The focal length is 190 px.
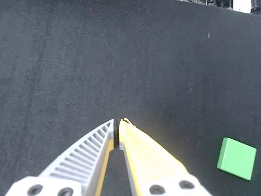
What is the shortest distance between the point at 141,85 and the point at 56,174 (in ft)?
0.454

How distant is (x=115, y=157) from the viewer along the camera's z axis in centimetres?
18.7

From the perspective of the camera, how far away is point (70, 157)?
9.1 centimetres

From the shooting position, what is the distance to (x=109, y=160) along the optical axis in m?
0.186

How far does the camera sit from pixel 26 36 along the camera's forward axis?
200mm

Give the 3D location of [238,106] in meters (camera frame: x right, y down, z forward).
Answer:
(0.125, 0.012, 0.207)

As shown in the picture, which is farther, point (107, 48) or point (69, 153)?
point (107, 48)

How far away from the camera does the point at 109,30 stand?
209mm

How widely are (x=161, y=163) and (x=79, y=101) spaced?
127 mm

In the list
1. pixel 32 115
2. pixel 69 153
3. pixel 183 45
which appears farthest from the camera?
pixel 183 45

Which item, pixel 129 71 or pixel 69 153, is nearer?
pixel 69 153

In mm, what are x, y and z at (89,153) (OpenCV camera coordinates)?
(-19, 29, 94)

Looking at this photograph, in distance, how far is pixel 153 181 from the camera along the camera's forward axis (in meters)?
0.074

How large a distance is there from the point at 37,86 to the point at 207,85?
0.184 meters

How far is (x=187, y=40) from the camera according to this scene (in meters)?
0.216

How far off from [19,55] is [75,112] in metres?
0.085

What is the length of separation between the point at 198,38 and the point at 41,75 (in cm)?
18.1

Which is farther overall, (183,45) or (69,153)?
(183,45)

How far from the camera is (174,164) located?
0.086 meters

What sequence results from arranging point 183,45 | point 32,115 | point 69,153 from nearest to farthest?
1. point 69,153
2. point 32,115
3. point 183,45

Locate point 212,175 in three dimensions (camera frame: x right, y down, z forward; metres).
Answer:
(0.089, 0.082, 0.192)

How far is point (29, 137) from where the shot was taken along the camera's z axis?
0.184m
